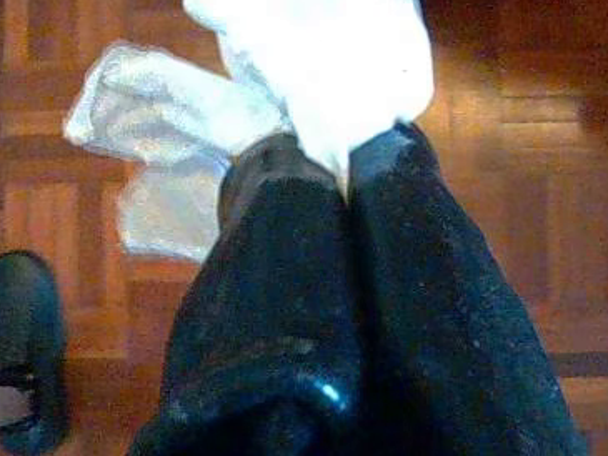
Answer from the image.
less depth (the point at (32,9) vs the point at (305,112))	The point at (305,112).
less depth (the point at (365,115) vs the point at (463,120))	The point at (365,115).
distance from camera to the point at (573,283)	65.4 cm.
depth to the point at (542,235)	65.5 cm.
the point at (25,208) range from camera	68.2 cm.
